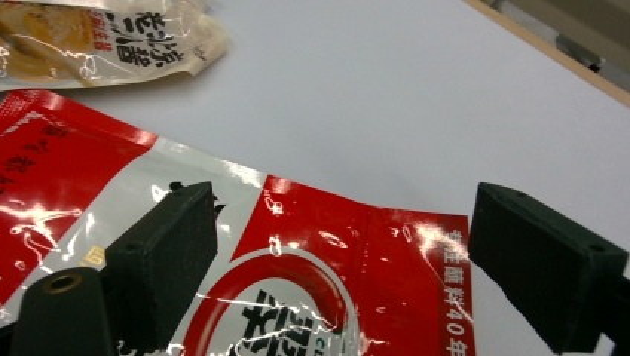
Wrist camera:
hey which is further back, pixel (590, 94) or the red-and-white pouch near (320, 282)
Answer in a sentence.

Pixel (590, 94), it's more distant.

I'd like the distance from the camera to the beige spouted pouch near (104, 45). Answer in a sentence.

Its depth is about 17.5 centimetres.

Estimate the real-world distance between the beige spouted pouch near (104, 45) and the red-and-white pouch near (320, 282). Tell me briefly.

About 16.9 centimetres, straight-line.

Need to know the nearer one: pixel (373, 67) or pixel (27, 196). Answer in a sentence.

That's pixel (27, 196).

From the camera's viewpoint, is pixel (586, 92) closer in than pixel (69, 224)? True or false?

false

